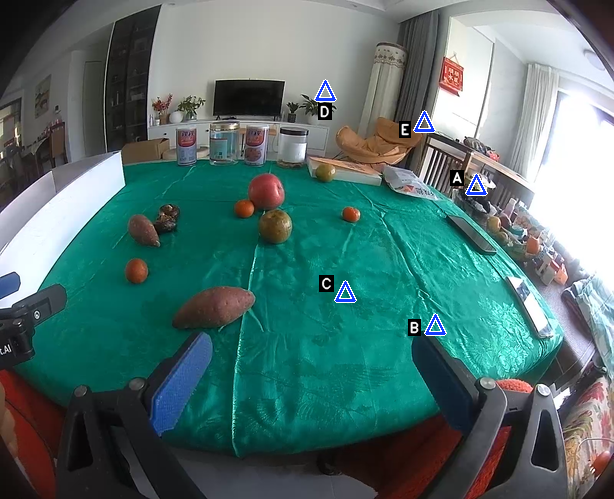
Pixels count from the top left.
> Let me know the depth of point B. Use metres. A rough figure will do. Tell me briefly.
Depth: 0.27 m.
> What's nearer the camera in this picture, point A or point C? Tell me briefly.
Point C, it seems.
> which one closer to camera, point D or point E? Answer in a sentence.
Point E is the nearer one.
